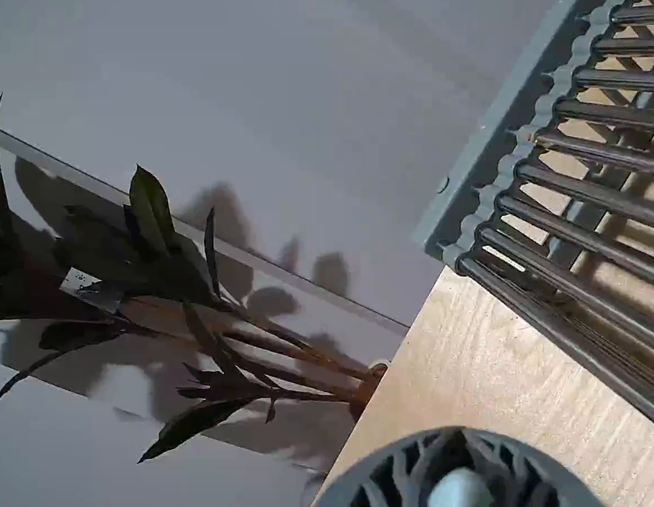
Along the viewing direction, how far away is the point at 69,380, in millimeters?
Looks like 1479 millimeters.

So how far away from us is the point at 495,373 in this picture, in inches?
Roughly 12.3 inches from the viewpoint.

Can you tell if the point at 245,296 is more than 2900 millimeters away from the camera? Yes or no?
No

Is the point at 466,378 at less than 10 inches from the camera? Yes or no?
No

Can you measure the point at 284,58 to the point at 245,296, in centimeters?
67.9 centimeters

